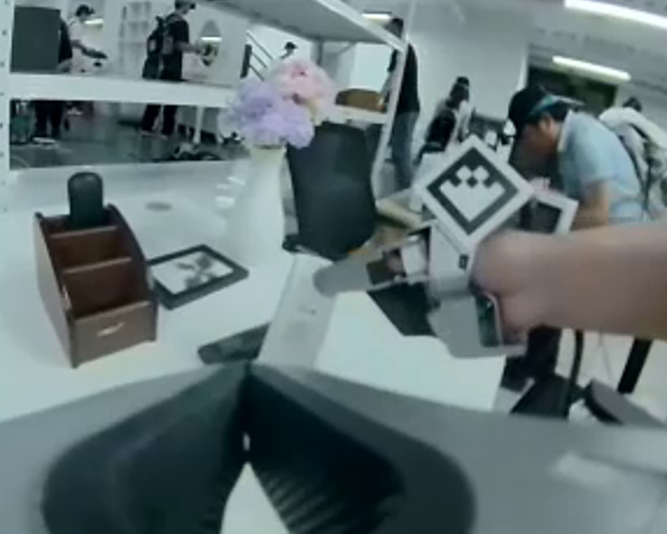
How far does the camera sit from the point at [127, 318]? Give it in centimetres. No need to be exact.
about 33 cm

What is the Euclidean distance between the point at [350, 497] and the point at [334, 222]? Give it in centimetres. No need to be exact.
about 114 cm

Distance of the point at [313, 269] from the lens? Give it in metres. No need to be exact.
about 0.35 m

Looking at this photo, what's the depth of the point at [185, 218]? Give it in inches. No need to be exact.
about 27 in

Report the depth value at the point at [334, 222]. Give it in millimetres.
about 1197 mm

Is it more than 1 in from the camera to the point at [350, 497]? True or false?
true

